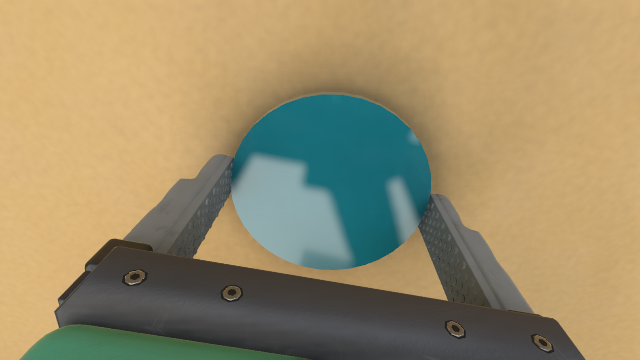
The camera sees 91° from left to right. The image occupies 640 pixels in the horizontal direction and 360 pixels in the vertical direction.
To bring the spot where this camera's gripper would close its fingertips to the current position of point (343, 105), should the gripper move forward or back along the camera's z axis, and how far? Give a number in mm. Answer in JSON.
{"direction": "back", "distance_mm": 26}

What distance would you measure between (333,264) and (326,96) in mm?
95

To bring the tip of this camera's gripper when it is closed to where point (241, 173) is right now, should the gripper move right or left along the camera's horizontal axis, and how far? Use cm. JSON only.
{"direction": "left", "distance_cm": 4.3}

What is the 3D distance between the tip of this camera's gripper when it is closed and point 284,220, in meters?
0.029

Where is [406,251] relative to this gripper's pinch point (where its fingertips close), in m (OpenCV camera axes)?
(0.049, 0.039, 0.033)

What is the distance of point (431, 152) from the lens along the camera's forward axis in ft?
0.546

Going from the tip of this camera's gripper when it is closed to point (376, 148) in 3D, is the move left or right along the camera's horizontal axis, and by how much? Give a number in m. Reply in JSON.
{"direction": "right", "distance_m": 0.021}

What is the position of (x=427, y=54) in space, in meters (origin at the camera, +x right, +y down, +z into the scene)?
(0.049, -0.057, 0.144)

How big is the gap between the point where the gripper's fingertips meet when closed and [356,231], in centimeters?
2.6

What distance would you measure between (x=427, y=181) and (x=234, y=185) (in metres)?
0.095

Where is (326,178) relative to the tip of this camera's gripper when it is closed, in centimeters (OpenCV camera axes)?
(-0.2, -0.7, -0.9)

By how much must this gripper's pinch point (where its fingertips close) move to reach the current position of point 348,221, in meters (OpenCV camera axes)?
(0.010, 0.016, 0.002)

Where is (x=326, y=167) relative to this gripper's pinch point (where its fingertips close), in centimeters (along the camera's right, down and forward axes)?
(-0.2, -1.2, -1.2)

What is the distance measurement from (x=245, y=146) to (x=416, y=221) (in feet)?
0.310

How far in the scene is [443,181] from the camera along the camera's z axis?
0.174 metres

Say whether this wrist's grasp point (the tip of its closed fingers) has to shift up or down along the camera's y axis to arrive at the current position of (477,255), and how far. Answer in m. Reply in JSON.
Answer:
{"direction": "down", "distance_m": 0.023}

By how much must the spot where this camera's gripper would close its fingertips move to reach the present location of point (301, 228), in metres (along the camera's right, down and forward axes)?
(-0.015, 0.020, 0.005)

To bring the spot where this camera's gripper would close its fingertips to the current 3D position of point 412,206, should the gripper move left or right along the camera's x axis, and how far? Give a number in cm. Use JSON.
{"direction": "right", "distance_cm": 4.2}

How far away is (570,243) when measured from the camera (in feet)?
0.623

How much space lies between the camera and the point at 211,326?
61mm
